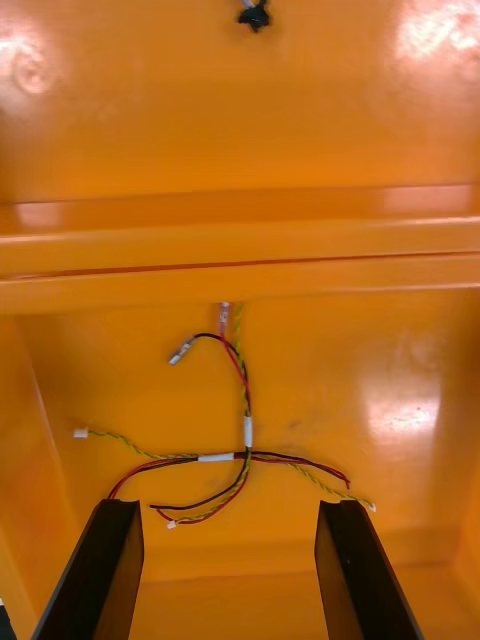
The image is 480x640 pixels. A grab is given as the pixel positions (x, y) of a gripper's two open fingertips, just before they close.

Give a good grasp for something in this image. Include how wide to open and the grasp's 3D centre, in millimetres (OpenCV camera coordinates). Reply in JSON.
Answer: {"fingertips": [[153, 329], [200, 375]], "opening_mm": 41, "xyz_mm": [-32, 20, 234]}

